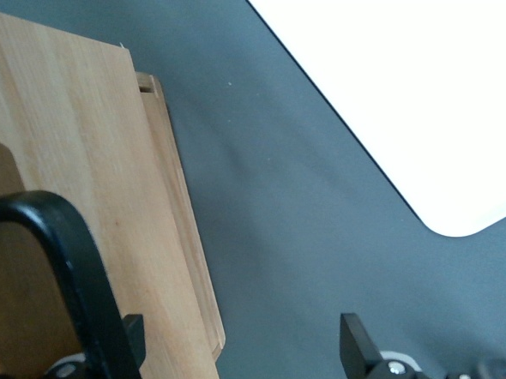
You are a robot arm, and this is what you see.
The gripper tips — how far from the black bar handle at <76, 257>? Round it.

About 8cm.

